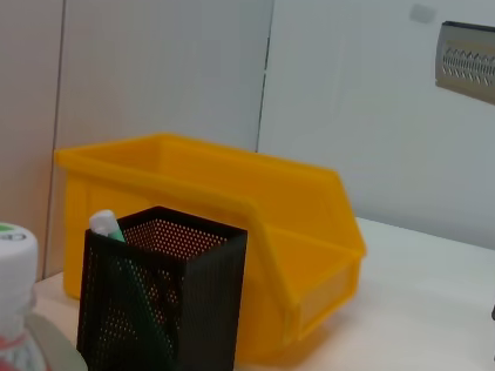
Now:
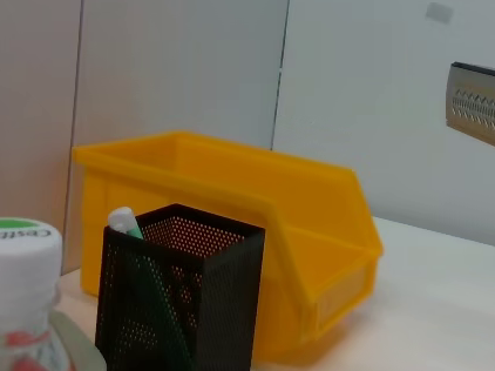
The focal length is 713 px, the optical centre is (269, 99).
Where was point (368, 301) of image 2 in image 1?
[352, 301]
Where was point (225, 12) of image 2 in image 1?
[209, 14]
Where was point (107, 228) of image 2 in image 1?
[88, 231]
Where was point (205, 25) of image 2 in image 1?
[189, 27]
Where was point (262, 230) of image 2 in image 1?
[244, 232]
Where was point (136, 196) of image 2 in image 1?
[119, 199]
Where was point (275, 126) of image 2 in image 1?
[259, 127]
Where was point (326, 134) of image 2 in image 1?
[311, 135]
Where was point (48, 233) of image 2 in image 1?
[24, 236]
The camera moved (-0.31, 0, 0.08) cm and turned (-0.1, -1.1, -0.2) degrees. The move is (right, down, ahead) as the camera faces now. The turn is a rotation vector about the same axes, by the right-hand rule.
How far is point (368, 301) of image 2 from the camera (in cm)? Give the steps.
Same point in image 1: (352, 301)
Lens distortion: small
Without the rotation = (352, 301) rotated by (0.1, 1.1, 0.2) degrees = (365, 300)
Disparity in x = 365 − 368 = -3 px, too small to triangulate
Depth ≈ 63.0 cm
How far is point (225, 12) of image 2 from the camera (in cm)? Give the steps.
Same point in image 1: (209, 14)
Lens distortion: small
Without the rotation = (209, 14) rotated by (0.1, 1.1, 0.2) degrees = (223, 13)
Disparity in x = 223 − 225 = -2 px, too small to triangulate
Depth ≈ 79.1 cm
